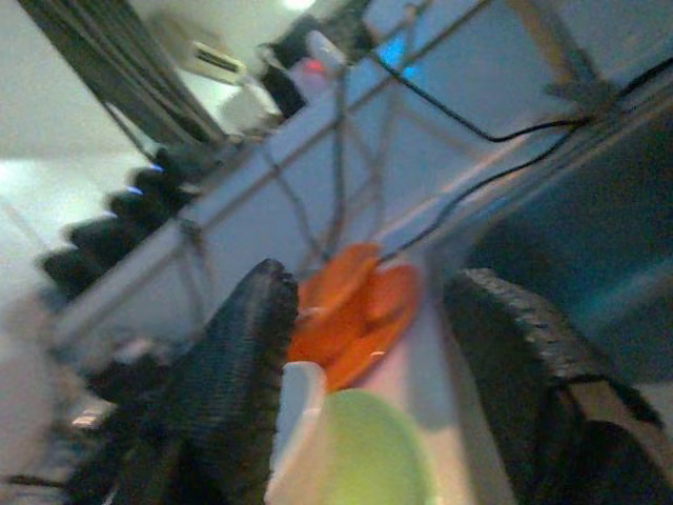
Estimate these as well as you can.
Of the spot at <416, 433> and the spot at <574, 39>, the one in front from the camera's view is the spot at <416, 433>.
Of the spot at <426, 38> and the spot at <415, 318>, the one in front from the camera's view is the spot at <415, 318>.
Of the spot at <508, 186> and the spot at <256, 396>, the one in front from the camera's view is the spot at <256, 396>.
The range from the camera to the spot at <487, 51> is 50 centimetres.
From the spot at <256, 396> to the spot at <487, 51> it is 55 centimetres.
